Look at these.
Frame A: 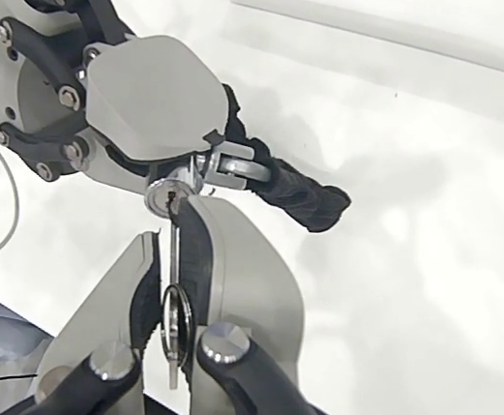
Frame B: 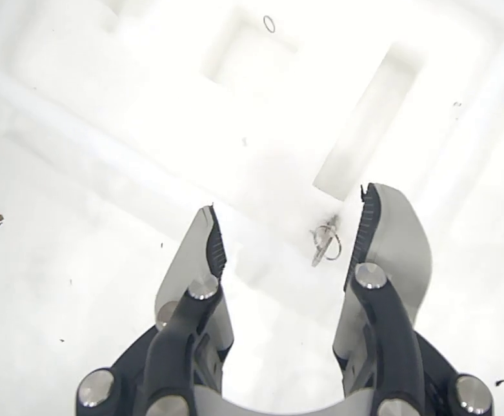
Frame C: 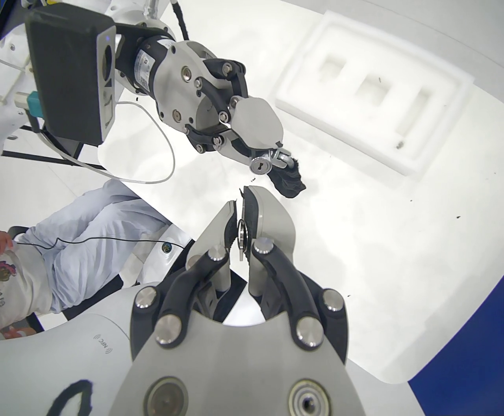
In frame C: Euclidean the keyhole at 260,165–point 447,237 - 43.3 cm
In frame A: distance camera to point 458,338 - 37.6 cm
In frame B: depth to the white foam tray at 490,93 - 17.0 cm
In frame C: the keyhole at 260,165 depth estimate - 16.3 cm
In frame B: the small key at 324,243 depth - 18.6 cm
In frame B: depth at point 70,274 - 25.5 cm
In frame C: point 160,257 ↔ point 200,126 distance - 76.9 cm
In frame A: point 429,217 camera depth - 38.4 cm
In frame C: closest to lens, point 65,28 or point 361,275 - point 65,28
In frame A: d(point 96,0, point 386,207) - 28.8 cm
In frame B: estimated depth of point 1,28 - 21.4 cm
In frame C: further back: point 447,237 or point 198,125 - point 447,237
